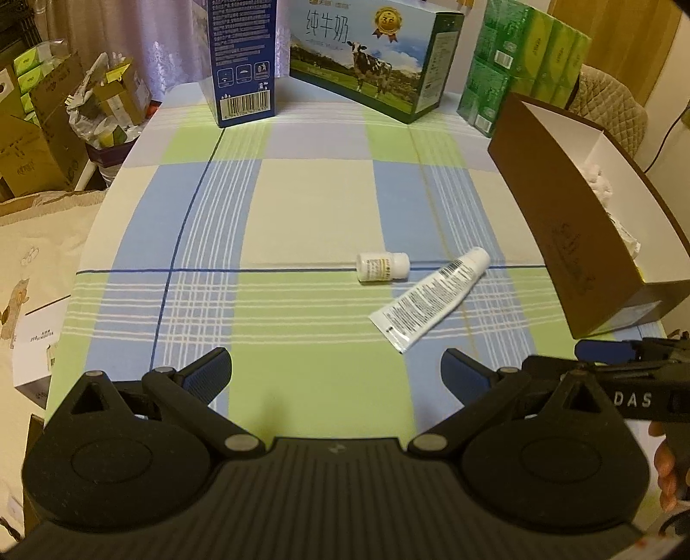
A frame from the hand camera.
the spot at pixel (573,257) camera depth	0.296 metres
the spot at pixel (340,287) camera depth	0.304 metres
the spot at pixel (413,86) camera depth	0.427 metres
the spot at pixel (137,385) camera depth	0.083 metres
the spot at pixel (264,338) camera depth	0.269 metres
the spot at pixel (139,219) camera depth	0.326 metres
